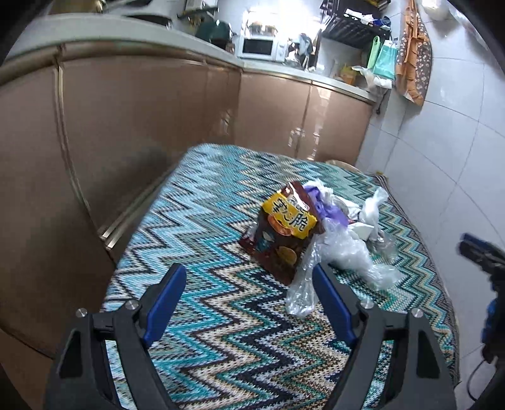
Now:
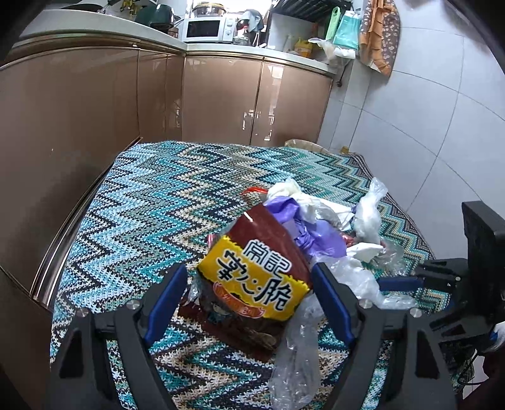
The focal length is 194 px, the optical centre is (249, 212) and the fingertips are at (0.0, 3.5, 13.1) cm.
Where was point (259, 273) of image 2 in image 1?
[293, 210]
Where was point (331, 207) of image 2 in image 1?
[345, 202]
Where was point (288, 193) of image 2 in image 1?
[315, 185]
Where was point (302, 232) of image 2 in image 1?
[320, 207]
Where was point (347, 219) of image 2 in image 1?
[355, 212]
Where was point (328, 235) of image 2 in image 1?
[336, 211]
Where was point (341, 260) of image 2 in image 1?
[342, 227]
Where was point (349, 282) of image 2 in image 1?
[345, 242]
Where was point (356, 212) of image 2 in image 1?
[362, 208]
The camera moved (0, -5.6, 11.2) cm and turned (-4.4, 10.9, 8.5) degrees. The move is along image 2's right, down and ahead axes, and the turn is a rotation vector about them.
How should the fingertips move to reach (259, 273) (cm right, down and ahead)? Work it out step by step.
Match in image 1: (293, 210)
Lens distortion: small
Corrected for the turn = (293, 210) rotated by (4.4, -10.9, -8.5) degrees = (254, 192)
Shift in y = 192 - 273 = -81 px
Pixels from centre = 192 - 212 = -20 px
Depth = (focal length * move down - pixels from centre * move ahead) / shift = (194 * (-5.6) - (-20) * 11.2) / (-81) = (-1086.4 - (-224)) / (-81) = -862.4 / (-81) = 10.6 cm
Right of the camera = (x - centre x) * depth / focal length = (259 - 249) * 10.6 / 194 = 0.5 cm
Down from the camera = (y - centre y) * depth / focal length = (273 - 212) * 10.6 / 194 = 3.3 cm
Offset = (right, down, depth) - fingertips = (0.5, 3.3, 10.6) - (0.0, 3.5, 13.1) = (0.5, -0.2, -2.5) cm
If I closed now, would that point be between the fingertips? yes
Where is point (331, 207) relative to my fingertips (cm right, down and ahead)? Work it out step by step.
Match in image 1: (345, 202)
Lens distortion: too large to triangulate
Depth ~ 22.4 cm
Right of the camera ~ 10.1 cm
Down from the camera ~ -0.6 cm
Offset = (right, down, depth) - fingertips = (10.1, -0.6, 22.4) - (0.0, 3.5, 13.1) = (10.1, -4.1, 9.3) cm
If I closed now, would that point be between the fingertips? no
